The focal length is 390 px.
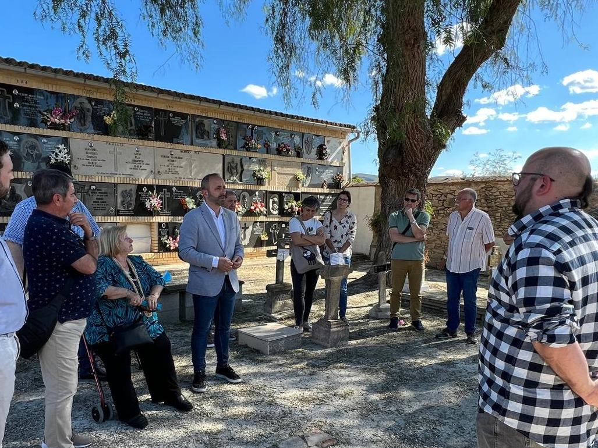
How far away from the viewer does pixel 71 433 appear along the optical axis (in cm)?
235

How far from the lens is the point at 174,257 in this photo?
32.3 ft

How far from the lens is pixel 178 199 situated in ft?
32.1

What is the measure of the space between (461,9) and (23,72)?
7761 mm

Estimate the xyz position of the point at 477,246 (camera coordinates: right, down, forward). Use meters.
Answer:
(2.05, 0.27, 4.68)

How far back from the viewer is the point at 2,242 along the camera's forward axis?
5.75 ft

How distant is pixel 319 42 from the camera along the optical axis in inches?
253

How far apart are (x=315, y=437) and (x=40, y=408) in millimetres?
2150

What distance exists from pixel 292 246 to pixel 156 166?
228 inches

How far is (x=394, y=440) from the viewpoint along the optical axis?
2803 millimetres

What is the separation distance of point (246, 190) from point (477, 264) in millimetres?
7578

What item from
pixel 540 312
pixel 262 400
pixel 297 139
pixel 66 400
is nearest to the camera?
pixel 540 312

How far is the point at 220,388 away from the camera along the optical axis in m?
3.46

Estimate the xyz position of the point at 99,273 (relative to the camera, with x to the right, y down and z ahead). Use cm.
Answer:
(-144, 36, 276)

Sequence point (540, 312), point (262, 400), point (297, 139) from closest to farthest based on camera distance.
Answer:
1. point (540, 312)
2. point (262, 400)
3. point (297, 139)

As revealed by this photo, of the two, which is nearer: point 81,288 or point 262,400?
point 81,288

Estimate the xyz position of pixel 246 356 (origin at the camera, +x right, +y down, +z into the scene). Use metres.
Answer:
(-0.58, 1.47, 4.33)

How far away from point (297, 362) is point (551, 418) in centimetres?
299

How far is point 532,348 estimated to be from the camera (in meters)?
1.44

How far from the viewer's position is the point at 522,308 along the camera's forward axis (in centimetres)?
139

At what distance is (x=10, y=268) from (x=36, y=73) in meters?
7.54

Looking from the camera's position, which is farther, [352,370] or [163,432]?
[352,370]

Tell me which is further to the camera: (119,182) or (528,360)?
(119,182)
